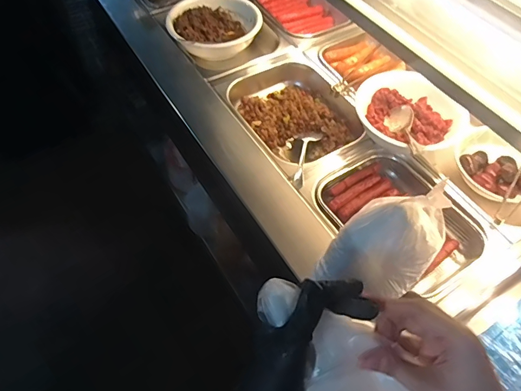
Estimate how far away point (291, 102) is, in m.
0.92
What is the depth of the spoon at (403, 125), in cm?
78.8
